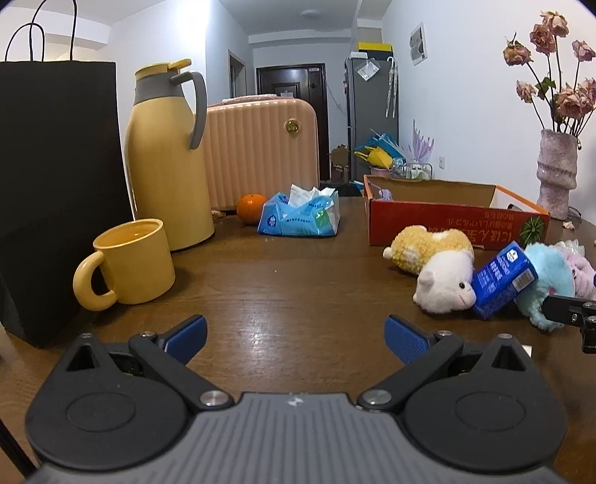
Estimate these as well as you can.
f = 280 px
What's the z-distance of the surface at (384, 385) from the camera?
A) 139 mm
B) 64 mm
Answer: B)
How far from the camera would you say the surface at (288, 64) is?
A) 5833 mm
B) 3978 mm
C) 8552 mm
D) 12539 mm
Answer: B)
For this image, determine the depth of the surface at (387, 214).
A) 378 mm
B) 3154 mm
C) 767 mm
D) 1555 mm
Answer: A)
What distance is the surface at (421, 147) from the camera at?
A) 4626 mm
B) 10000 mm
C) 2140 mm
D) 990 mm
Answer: C)
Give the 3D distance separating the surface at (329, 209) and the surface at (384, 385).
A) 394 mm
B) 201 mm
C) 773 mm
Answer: A)
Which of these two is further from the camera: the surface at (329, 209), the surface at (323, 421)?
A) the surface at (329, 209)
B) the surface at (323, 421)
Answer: A)
